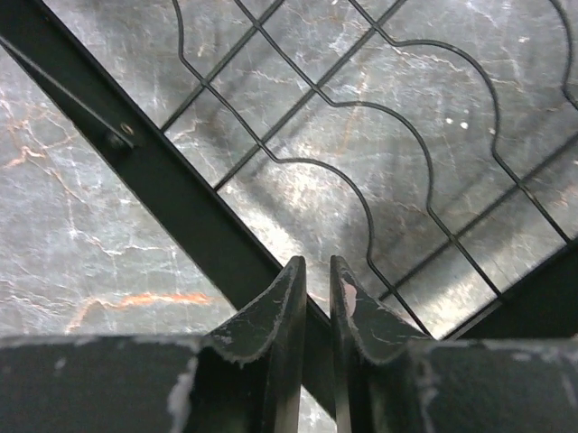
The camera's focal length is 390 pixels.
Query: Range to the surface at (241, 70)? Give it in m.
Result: 0.199
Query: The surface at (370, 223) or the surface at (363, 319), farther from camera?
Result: surface at (370, 223)
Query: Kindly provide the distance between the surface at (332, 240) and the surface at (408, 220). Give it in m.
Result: 0.040
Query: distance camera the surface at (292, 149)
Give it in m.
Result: 0.199
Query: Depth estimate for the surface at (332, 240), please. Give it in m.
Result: 0.201
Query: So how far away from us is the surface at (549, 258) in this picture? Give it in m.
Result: 0.175
